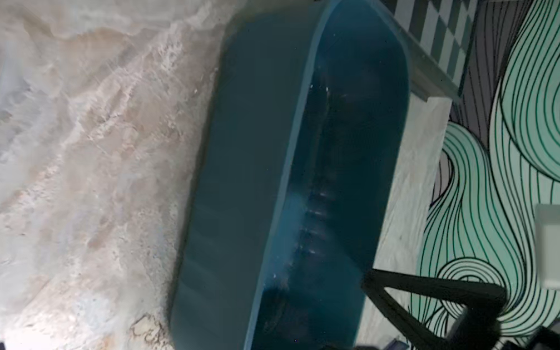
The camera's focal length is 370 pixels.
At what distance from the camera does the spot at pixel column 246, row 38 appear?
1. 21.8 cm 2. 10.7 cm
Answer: 1.
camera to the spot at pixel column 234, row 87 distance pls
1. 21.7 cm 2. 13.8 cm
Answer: 1.
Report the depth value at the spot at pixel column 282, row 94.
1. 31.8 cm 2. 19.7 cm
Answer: 2.
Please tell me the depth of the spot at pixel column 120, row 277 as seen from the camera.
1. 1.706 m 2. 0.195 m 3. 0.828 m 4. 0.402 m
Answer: 2.
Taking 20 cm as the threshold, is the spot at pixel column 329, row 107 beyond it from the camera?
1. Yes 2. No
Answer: 1.
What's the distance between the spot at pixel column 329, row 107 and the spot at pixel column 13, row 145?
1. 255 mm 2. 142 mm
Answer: 1.
